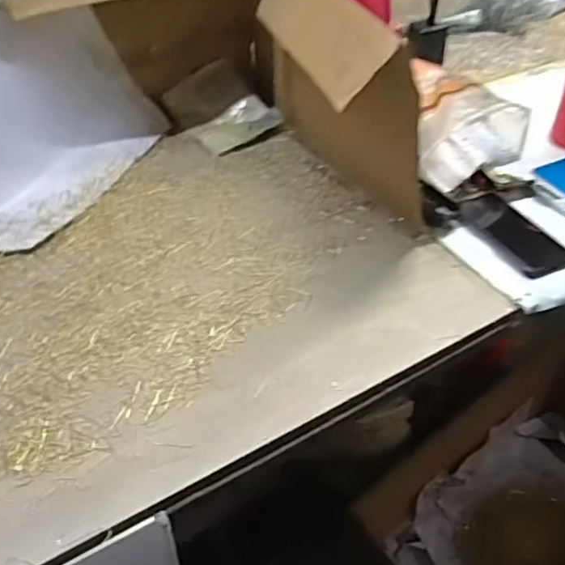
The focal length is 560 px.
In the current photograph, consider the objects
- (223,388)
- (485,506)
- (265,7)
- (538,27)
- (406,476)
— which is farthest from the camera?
(538,27)

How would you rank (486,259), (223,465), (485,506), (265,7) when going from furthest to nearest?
(485,506) → (265,7) → (486,259) → (223,465)

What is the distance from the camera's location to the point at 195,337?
2.061 feet

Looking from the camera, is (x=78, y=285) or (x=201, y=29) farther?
(x=201, y=29)

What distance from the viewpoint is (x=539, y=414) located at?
1145 mm

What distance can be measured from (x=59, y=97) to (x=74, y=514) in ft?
2.167

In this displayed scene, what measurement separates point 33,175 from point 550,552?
108.8cm

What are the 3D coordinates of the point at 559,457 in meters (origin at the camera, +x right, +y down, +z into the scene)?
(0.569, 0.360, 1.079)

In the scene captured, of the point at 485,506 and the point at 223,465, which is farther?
the point at 485,506

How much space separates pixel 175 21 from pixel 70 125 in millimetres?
245

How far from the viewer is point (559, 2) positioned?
136.2 centimetres

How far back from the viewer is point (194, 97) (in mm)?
959

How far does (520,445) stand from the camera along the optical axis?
3.664 feet

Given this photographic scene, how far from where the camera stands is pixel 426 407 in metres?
0.893

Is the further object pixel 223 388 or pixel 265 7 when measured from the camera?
pixel 265 7

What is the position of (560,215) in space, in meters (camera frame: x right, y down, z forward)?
(0.390, -0.093, 0.759)

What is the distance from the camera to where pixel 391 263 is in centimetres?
69.3

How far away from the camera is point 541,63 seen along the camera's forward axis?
1.173 meters

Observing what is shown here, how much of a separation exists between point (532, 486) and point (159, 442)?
83.9 cm

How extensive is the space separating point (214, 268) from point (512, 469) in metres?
0.779

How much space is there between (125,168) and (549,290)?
65.2 centimetres

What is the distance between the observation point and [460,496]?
3.418 ft

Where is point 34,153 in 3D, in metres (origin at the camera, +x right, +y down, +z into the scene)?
(-0.369, -0.191, 0.892)
